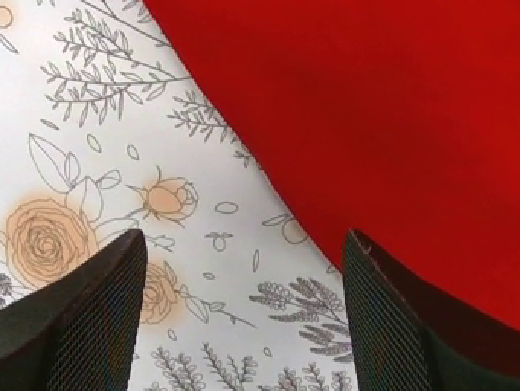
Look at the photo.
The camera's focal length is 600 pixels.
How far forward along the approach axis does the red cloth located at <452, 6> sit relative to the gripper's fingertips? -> 7.2cm.
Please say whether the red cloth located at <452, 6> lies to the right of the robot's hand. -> Yes.
